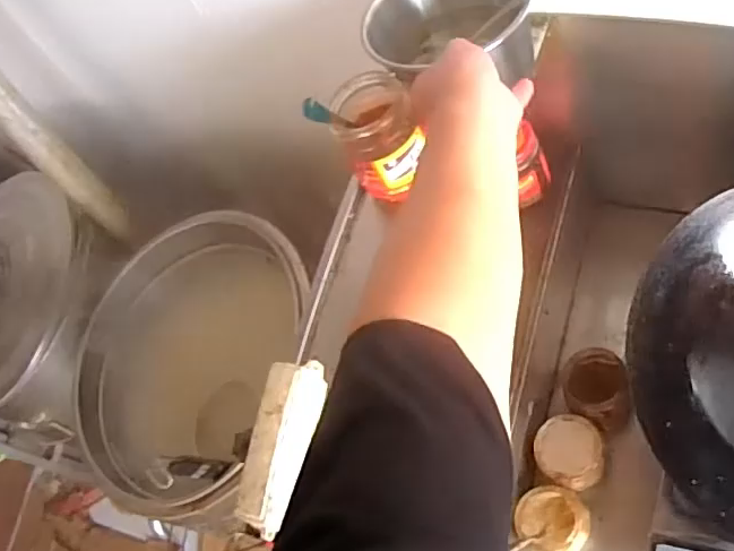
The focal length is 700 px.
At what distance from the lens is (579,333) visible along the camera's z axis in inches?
35.61

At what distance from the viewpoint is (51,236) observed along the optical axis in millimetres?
1058

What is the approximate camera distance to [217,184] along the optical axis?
916mm

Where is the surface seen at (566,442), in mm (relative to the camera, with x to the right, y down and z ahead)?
(224, 192, 761)

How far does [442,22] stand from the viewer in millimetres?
659

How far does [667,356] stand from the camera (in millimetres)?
635

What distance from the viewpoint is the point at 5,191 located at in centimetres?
117.0

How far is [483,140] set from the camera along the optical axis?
0.437m

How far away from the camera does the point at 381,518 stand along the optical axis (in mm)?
246

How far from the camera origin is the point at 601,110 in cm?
97.4
